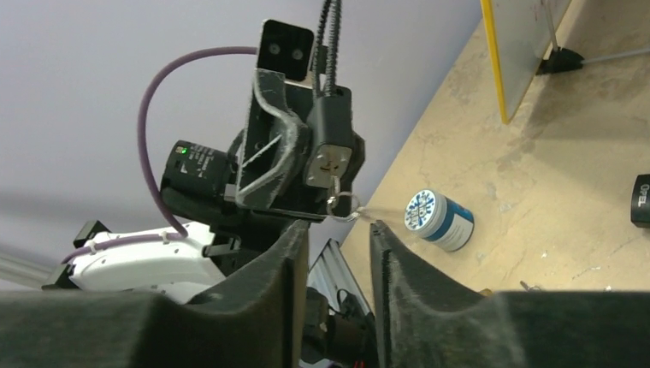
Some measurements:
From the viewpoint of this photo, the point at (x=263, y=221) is 0.334m away.
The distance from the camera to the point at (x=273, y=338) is 0.069m.
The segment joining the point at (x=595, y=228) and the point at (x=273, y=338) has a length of 0.384m.
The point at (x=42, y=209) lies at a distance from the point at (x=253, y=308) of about 0.803m.
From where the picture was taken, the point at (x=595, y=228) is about 0.342m away.
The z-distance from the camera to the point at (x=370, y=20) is 0.691m.
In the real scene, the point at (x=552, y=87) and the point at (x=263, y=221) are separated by 0.407m, point to point.
